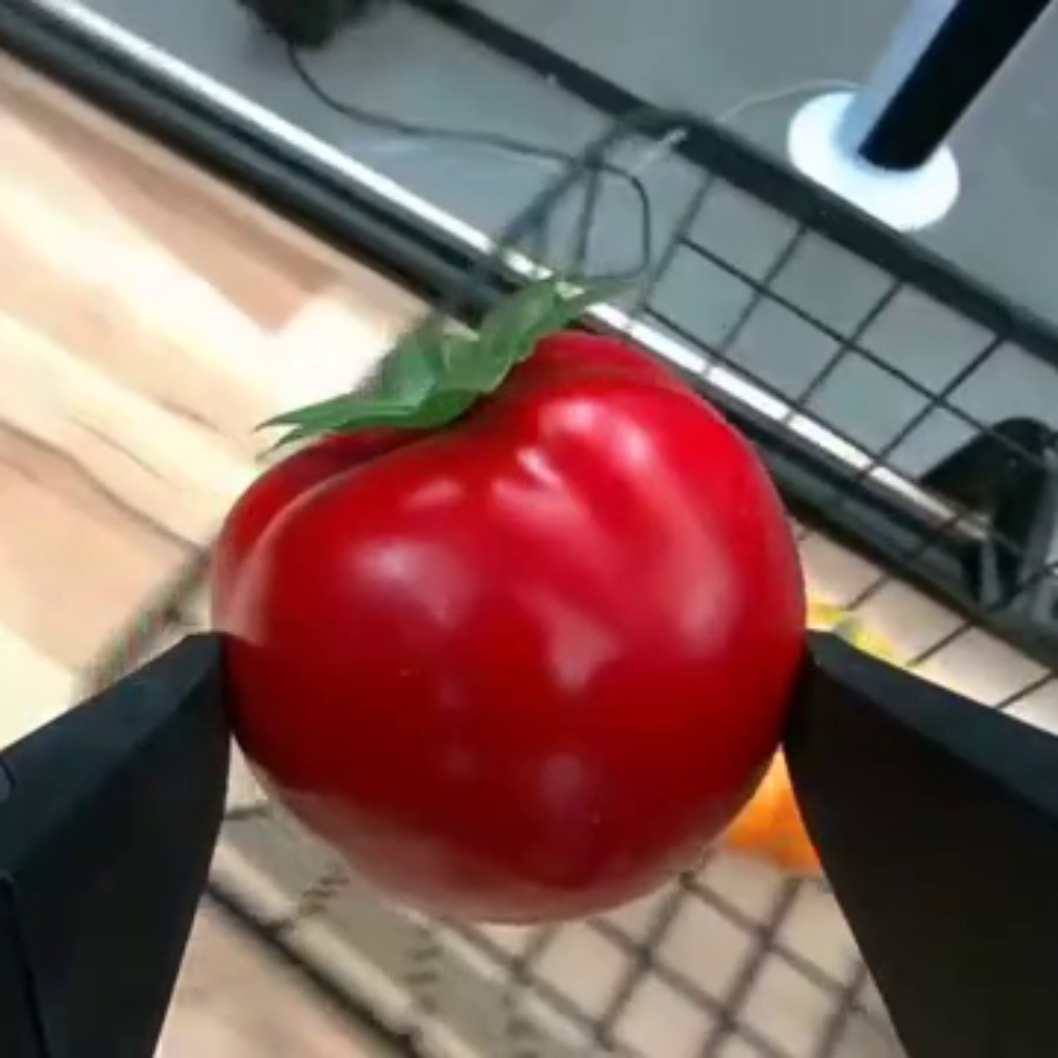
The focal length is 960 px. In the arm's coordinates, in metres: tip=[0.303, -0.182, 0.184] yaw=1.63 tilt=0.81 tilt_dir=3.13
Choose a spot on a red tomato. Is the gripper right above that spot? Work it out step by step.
Red tomato: at (515, 615)
Spot straight below the gripper: (531, 684)
Error right in the image ≈ -0.006 m
Error up in the image ≈ -0.001 m
Image right, in the arm's axes = (cos(yaw), sin(yaw)) = (cos(1.63), sin(1.63)) = (-0.059, 0.998)
Image up, in the arm's axes = (-sin(yaw), cos(yaw)) = (-0.998, -0.059)
Move = error right × image right + error up × image up = -0.006 × (-0.059, 0.998) + (-0.001) × (-0.998, -0.059) = (0.001, -0.006) m
Target = tip + move = (0.303, -0.182) + (0.001, -0.006) = (0.304, -0.188) m
Distance to move = √(0.001² + (-0.006)²) = 0.006 m
Lined up (within 0.02 m)? 0.006 < 0.02, so yes
